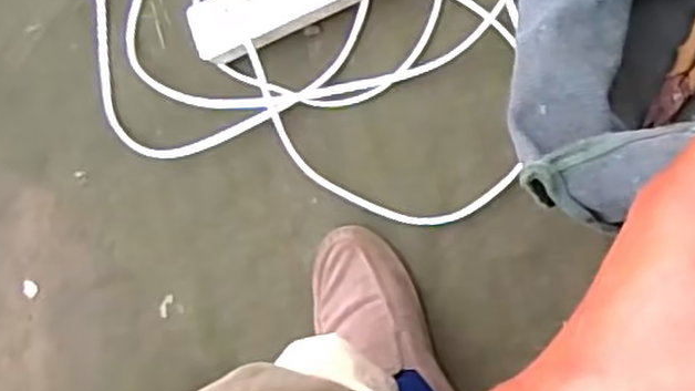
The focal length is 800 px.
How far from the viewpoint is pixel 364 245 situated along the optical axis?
72.6 centimetres

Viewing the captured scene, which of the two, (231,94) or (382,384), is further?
(231,94)

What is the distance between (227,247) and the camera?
80.8 centimetres

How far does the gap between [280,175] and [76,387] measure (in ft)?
0.992

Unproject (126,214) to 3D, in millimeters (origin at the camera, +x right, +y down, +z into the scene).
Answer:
(-219, 19, 850)

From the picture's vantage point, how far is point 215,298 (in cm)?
81.4

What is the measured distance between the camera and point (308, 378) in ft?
1.702

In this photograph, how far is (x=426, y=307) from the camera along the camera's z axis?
0.739 metres

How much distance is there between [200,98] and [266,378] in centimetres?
38.5

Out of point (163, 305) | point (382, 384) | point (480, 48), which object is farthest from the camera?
point (163, 305)

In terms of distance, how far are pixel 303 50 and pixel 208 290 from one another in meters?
0.254

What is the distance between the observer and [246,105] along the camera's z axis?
776 mm

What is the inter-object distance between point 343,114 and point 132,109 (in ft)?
0.754

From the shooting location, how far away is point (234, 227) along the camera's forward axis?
80.4 centimetres

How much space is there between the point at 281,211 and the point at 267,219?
1.8 centimetres

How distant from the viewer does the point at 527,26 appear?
510mm

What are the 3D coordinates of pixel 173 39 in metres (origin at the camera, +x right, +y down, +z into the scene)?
(-0.170, -0.156, 0.829)

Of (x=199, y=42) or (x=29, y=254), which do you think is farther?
(x=29, y=254)

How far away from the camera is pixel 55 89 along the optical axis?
884mm

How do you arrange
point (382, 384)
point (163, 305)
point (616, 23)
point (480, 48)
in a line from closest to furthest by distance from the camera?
point (616, 23)
point (382, 384)
point (480, 48)
point (163, 305)

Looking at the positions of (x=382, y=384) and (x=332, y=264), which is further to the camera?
(x=332, y=264)

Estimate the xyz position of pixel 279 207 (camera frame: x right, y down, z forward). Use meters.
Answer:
(-0.063, 0.011, 0.785)

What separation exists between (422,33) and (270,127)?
0.170 meters
